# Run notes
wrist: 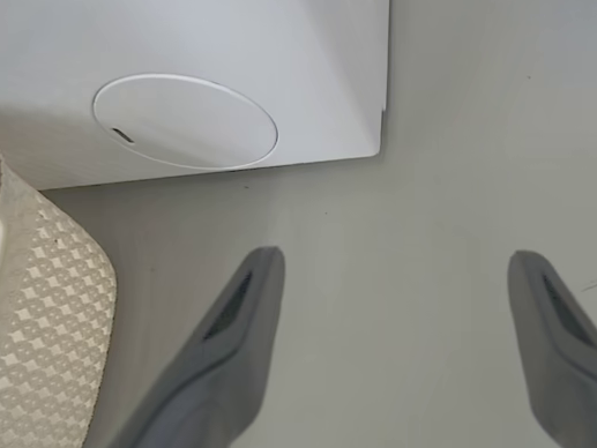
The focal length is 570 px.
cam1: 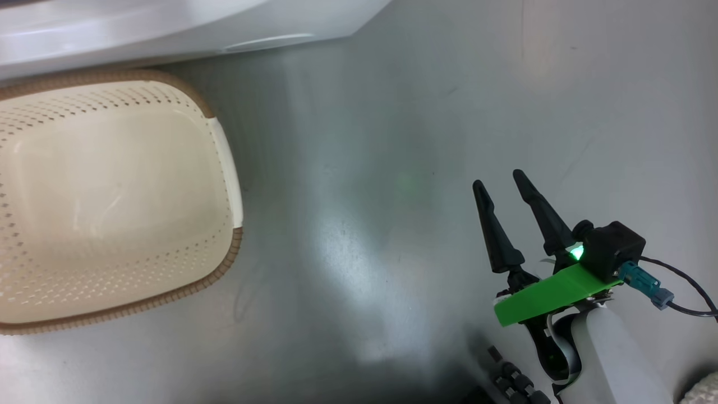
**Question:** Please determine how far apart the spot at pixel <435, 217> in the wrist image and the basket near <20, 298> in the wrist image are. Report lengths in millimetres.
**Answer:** Approx. 237 millimetres

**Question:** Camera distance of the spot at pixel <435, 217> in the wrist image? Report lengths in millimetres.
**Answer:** Approx. 349 millimetres

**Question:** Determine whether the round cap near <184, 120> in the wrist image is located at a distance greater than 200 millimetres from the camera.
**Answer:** Yes

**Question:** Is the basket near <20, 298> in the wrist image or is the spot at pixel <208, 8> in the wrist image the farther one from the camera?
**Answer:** The basket near <20, 298> in the wrist image

